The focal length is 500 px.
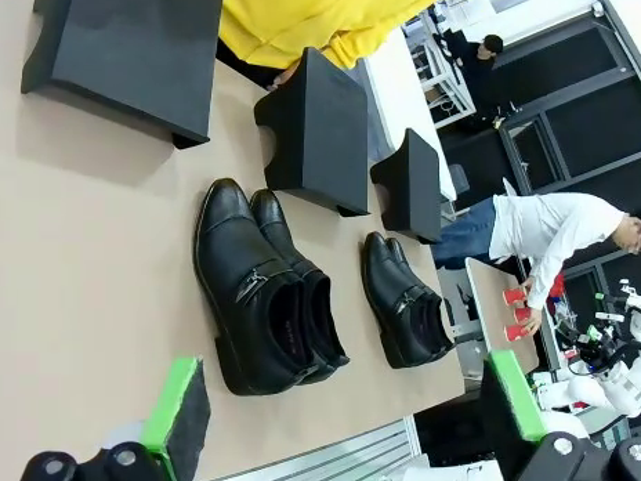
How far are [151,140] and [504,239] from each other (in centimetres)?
201.5

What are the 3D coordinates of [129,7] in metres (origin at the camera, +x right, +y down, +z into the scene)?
(-0.208, -0.247, 0.470)

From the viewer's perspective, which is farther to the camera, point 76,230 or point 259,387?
point 259,387

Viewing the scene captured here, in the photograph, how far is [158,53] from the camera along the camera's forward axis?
1.662 feet

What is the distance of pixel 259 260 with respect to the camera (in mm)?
560

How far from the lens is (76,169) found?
468mm

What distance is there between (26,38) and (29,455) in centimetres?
41.3

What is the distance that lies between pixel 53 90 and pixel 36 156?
70mm

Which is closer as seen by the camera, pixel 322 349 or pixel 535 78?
pixel 322 349

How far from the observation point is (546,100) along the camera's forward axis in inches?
169.64

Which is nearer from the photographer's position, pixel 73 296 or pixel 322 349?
pixel 73 296

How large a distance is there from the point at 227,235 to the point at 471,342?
1.944 meters

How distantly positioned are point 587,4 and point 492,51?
1098mm

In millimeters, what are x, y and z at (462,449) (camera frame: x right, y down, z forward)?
(609, 921, 2000)

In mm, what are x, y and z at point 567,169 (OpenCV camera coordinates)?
(2263, -649, 4187)

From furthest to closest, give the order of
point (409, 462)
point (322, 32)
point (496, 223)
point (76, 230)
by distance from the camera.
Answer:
1. point (496, 223)
2. point (409, 462)
3. point (322, 32)
4. point (76, 230)

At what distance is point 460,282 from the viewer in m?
2.378

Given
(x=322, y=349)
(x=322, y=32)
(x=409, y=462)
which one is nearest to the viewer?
(x=322, y=349)

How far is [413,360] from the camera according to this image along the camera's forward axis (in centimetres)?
88.3

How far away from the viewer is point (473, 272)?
2128mm

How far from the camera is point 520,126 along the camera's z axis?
176.06 inches

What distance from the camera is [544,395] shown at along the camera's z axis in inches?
77.94

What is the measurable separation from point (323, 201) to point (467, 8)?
4452mm
